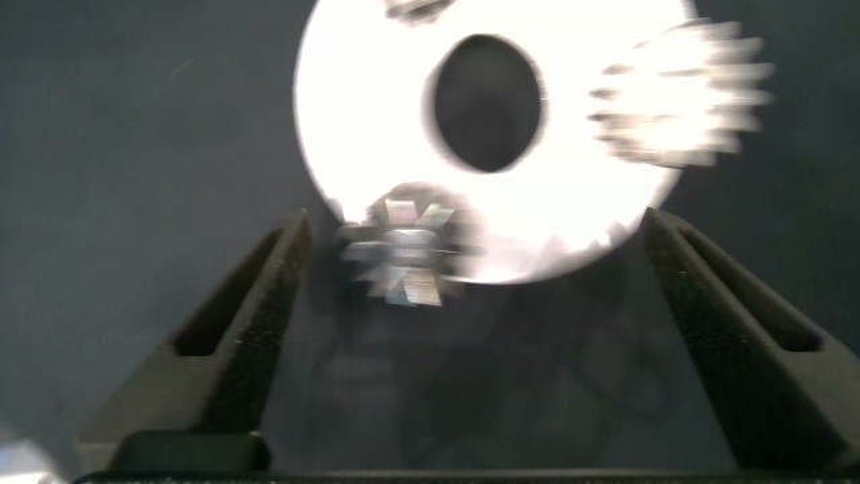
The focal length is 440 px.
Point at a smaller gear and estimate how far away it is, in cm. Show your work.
Pixel: (405, 249)
Edge pixels: (403, 184), (403, 304)
Apparent span = 304 − 184 = 120 px
Real span ≈ 4.6 cm
Depth = focal length × real span ÷ apparent span = 440 × 4.6 ÷ 120 = 16.9 cm
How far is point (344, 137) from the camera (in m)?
0.166
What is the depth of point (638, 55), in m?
0.151
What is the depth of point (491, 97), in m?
0.162
